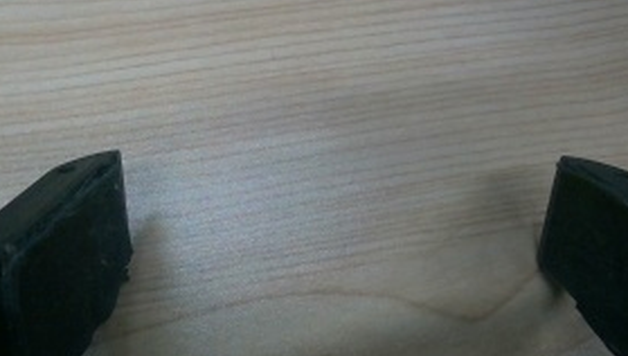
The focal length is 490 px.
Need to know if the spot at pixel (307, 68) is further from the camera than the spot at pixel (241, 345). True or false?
true
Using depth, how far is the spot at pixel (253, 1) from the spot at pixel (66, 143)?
approx 8.5 cm
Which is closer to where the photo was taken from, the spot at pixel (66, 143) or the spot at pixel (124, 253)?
The spot at pixel (124, 253) is closest.
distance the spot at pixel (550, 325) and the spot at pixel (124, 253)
My estimate is 8.4 cm.
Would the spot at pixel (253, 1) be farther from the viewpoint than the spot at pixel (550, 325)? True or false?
true
